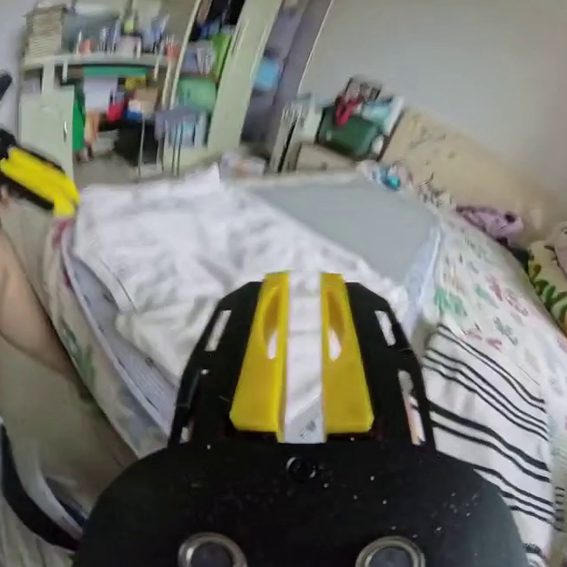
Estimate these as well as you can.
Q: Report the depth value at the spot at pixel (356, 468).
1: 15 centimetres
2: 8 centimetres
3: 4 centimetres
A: 3
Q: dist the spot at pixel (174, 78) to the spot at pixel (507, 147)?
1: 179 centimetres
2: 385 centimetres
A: 2
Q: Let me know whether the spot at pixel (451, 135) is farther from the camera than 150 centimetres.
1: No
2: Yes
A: 2
